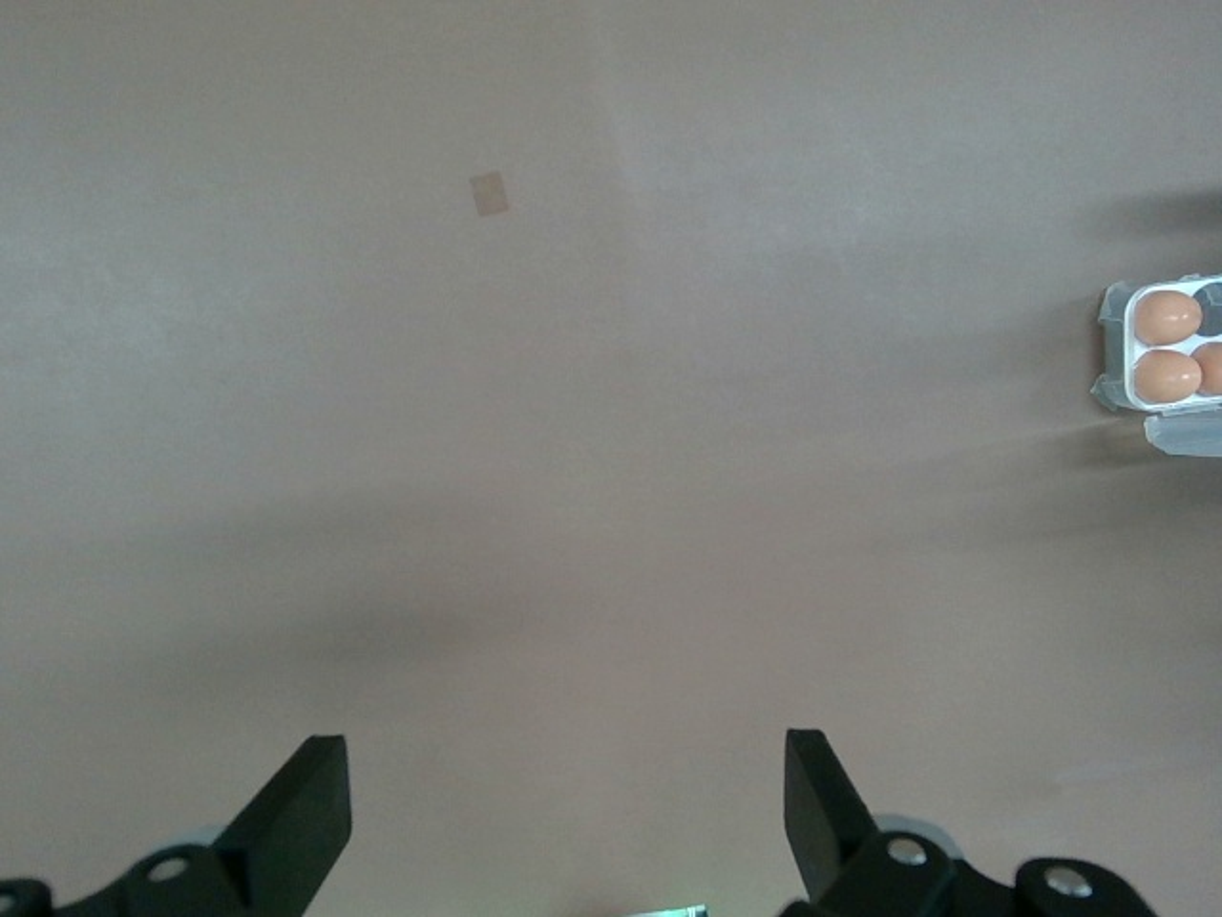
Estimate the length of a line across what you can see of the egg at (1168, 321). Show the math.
Actual span: about 3.9 cm
Edge pixels: (1168, 291), (1168, 342)
Span in the image = 342 - 291 = 51 px
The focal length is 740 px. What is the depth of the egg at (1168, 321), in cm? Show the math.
Depth = focal length * actual span / span in the image = 740 * 3.9 / 51 = 56.6 cm
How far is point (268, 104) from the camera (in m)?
0.539
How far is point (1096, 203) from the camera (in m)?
0.583
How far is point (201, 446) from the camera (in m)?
0.578
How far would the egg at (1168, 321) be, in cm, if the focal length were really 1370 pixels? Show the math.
Depth = focal length * actual span / span in the image = 1370 * 3.9 / 51 = 104.8 cm
